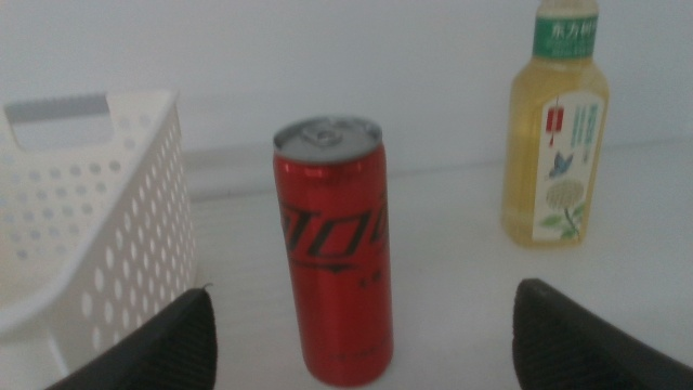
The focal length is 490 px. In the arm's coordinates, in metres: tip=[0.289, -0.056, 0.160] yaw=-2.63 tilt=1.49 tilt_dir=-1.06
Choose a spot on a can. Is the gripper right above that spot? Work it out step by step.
Can: at (332, 249)
Where the gripper would land: below the picture
Offset right in the picture ≈ -0.013 m
Offset up in the picture ≈ 0.102 m
Picture right, in the arm's axes = (cos(yaw), sin(yaw)) = (cos(-2.63), sin(-2.63)) = (-0.872, -0.490)
Picture up, in the arm's axes = (-sin(yaw), cos(yaw)) = (0.490, -0.872)
Move = offset right × picture right + offset up × picture up = -0.013 × (-0.872, -0.490) + 0.102 × (0.490, -0.872) = (0.061, -0.083) m
New position = tip + move = (0.289, -0.056) + (0.061, -0.083) = (0.350, -0.139) m
Distance to move = √(0.061² + (-0.083)²) = 0.103 m
Lined up (within 0.02 m)? 0.103 ≥ 0.02, so no
